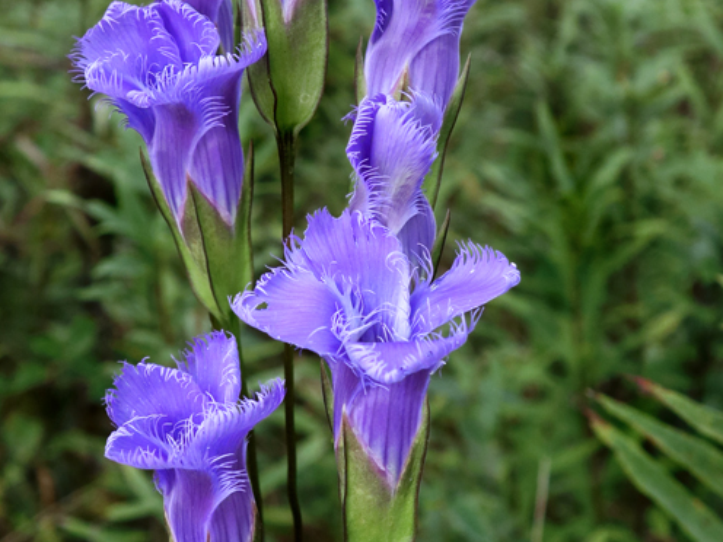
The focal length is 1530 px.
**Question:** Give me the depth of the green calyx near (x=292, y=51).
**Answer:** 0.206 meters

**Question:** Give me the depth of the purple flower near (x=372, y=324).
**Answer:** 0.183 meters

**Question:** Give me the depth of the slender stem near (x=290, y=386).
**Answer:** 0.208 meters

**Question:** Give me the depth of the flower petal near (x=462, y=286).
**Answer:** 0.185 meters

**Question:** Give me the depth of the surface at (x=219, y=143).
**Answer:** 0.209 meters

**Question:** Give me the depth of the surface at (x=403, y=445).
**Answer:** 0.188 meters

